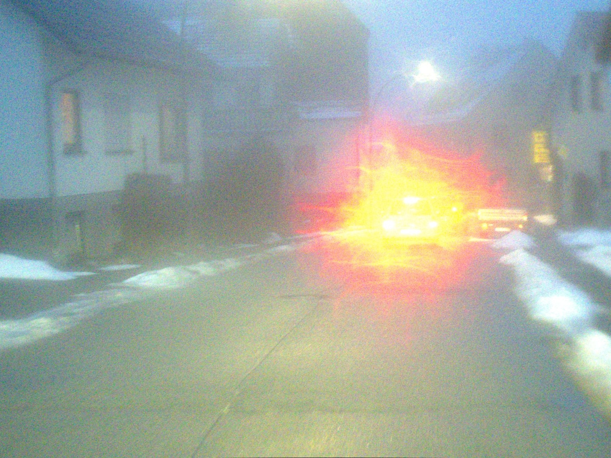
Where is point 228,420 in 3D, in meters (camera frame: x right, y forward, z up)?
(-0.53, 8.94, -1.30)

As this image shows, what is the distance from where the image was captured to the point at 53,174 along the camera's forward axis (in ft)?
81.5

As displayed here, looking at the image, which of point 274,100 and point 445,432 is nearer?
point 445,432

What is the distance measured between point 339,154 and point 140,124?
2633 cm

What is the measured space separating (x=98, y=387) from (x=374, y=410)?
233cm

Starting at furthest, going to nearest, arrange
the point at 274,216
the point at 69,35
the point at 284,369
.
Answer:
the point at 274,216
the point at 69,35
the point at 284,369

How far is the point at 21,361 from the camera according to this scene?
12.0 meters

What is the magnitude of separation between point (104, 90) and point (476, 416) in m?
19.6

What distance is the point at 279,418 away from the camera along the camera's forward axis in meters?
9.23

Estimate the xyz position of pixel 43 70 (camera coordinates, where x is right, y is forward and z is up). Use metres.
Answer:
(-4.94, 24.69, 2.97)

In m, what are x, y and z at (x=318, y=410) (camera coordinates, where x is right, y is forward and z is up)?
(0.09, 9.46, -1.30)

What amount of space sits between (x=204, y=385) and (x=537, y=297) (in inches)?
367

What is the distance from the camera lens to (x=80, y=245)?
26316 mm

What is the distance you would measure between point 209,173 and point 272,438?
91.9ft

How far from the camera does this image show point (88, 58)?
26.5 m

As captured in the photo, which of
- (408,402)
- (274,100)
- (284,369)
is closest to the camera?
(408,402)

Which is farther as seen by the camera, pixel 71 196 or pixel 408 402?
pixel 71 196

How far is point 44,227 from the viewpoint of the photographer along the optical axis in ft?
81.8

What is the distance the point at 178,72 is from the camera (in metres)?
33.3

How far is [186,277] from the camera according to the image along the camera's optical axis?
2197 cm

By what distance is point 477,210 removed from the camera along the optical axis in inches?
1767

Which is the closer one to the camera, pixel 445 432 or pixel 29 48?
pixel 445 432

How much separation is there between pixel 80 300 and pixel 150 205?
9120 mm
